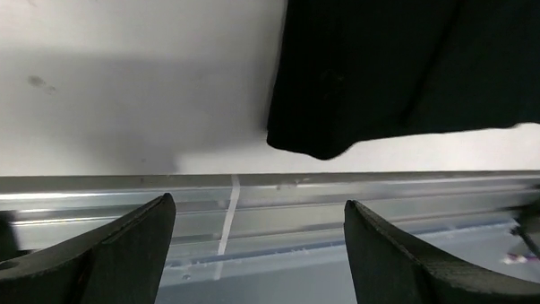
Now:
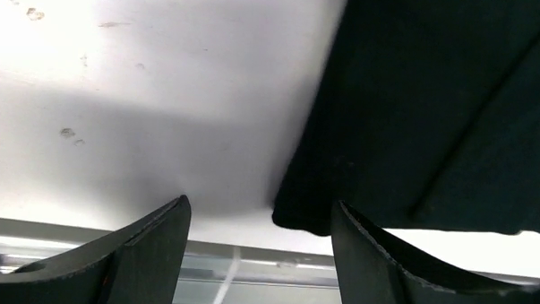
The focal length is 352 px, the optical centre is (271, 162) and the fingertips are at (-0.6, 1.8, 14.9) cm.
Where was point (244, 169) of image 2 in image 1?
[229, 96]
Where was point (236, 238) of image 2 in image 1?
[234, 163]
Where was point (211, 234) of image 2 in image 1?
[208, 164]
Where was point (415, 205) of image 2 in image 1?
[408, 109]
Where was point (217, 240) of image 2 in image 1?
[214, 170]
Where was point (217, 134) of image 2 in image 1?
[193, 63]
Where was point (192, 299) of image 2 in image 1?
[201, 229]
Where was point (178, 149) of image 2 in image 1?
[156, 85]
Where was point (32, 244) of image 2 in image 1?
[39, 197]
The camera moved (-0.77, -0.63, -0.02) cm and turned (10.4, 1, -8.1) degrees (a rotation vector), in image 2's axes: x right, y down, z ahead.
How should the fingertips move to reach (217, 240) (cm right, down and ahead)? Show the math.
Match in image 1: (214, 170)
Lens distortion: small
With the camera's turn undone = (214, 170) rotated by (-10.4, -1, 8.1) degrees = (201, 226)
Disparity in x = 201 - 217 = -16 px
Pixels from centre = 201 - 271 = -70 px
Depth = (focal length × move right - pixels from centre × move ahead) / disparity = (352 × (-0.77) - (-70) × (-0.02)) / (-16) = (-271.04 - 1.4) / (-16) = -272.44 / (-16) = 17.0 cm
Right of the camera = (x - centre x) × depth / focal length = (217 - 271) × 17.0 / 352 = -2.6 cm
Down from the camera = (y - centre y) × depth / focal length = (240 - 162) × 17.0 / 352 = 3.8 cm
Offset = (right, down, depth) - fingertips = (-2.6, 3.8, 17.0) - (-0.6, 1.8, 14.9) = (-2.0, 2.0, 2.1) cm
Is that point where the fingertips would close? no
